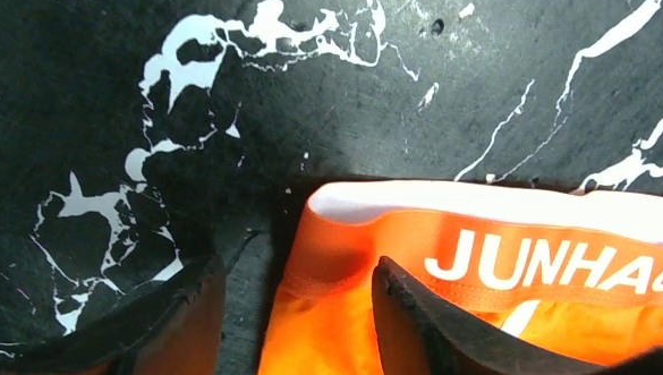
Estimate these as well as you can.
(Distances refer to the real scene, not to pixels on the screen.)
I'd like to know the distance between point column 432, row 326 and point column 363, row 373.
3.7 inches.

From this vantage point, how far off is point column 139, row 248?
5.8 inches.

Estimate depth: point column 204, row 284.
4.5 inches.

What is the distance between the camera and point column 418, row 197?
6.2 inches.

Guess how far point column 363, row 373 is from the lens.
6.9 inches.

How long would a straight line from point column 544, row 205 to point column 204, row 284 be?
4.5 inches.

Given 2 inches, is point column 432, row 326 nearer the camera than that? Return a boolean.
False

